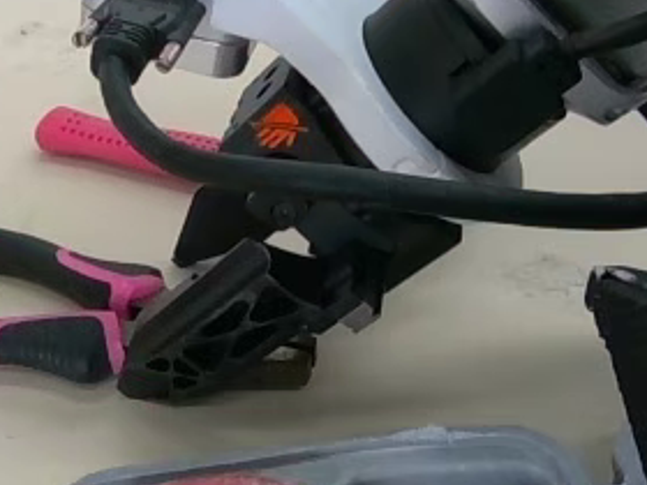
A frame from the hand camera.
How far is pixel (301, 396) from me, looking through this camera?
~10.0 in

Guess how far pixel (65, 303) is from the lens.
~11.4 in

How far does the camera sit from pixel (119, 393)?
~10.0 in

So how far is pixel (35, 433) from pixel (65, 303)?
~2.1 in

Depth to pixel (35, 433), please.
~9.8 in

I want the one farther from the camera, pixel (142, 409) or pixel (278, 451).
pixel (142, 409)

If I'm looking through this camera, how far away is pixel (618, 86)?
~7.5 in

Please estimate how far pixel (278, 451) lies from pixel (142, 409).
~2.4 in

